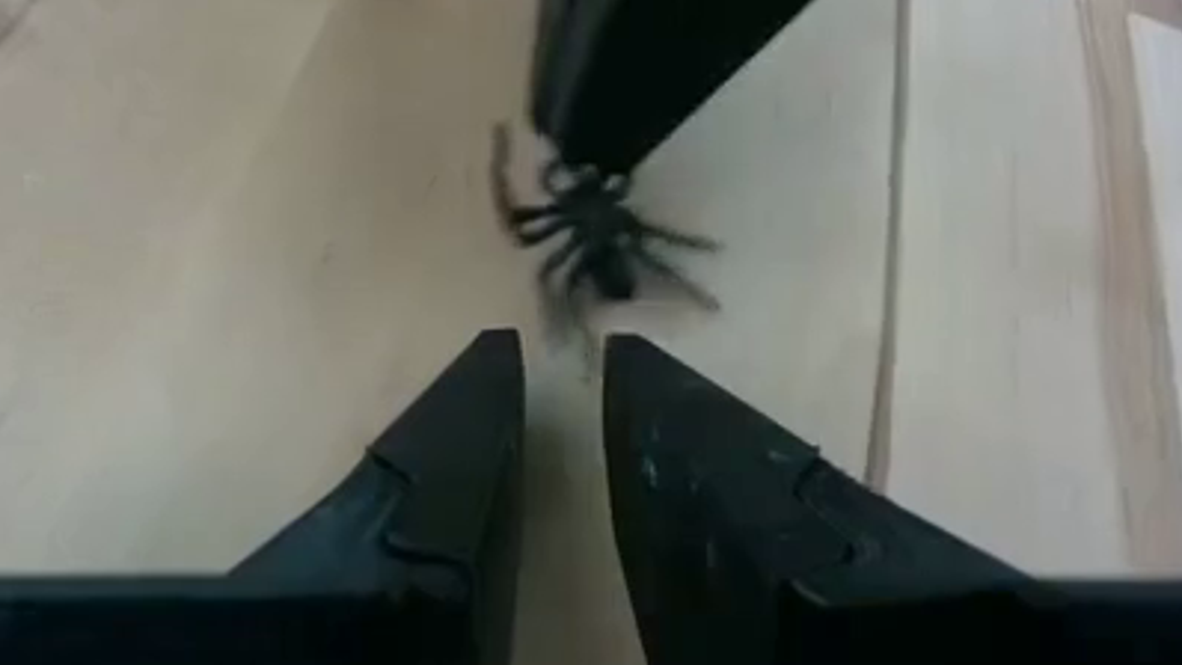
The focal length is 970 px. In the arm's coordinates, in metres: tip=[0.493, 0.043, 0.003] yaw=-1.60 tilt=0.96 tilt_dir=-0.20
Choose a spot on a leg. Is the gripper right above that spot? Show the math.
Leg: pixel (506, 179)
Going straight down, the gripper lands at: (554, 391)
Gap right in the image ≈ -0.006 m
Gap up in the image ≈ 0.029 m
Image right, in the arm's axes = (cos(yaw), sin(yaw)) = (cos(-1.60), sin(-1.60)) = (-0.029, -1.000)
Image up, in the arm's axes = (-sin(yaw), cos(yaw)) = (1.000, -0.029)
Move = gap right * image right + gap up * image up = -0.006 * (-0.029, -1.000) + 0.029 * (1.000, -0.029) = (0.029, 0.005) m
New position = tip + move = (0.493, 0.043) + (0.029, 0.005) = (0.522, 0.048) m
Distance to move = sqrt(0.029^2 + 0.005^2) = 0.029 m
Lined up (within 0.02 m)? 0.029 >= 0.02, so no
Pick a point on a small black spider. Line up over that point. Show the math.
Small black spider: pixel (595, 238)
Going straight down, the gripper lands at: (554, 391)
Gap right in the image ≈ 0.005 m
Gap up in the image ≈ 0.020 m
Image right, in the arm's axes = (cos(yaw), sin(yaw)) = (cos(-1.60), sin(-1.60)) = (-0.029, -1.000)
Image up, in the arm's axes = (-sin(yaw), cos(yaw)) = (1.000, -0.029)
Move = gap right * image right + gap up * image up = 0.005 * (-0.029, -1.000) + 0.020 * (1.000, -0.029) = (0.020, -0.006) m
New position = tip + move = (0.493, 0.043) + (0.020, -0.006) = (0.513, 0.037) m
Distance to move = sqrt(0.020^2 + (-0.006)^2) = 0.021 m
Lined up before moving (within 0.02 m)? 0.021 >= 0.02, so no
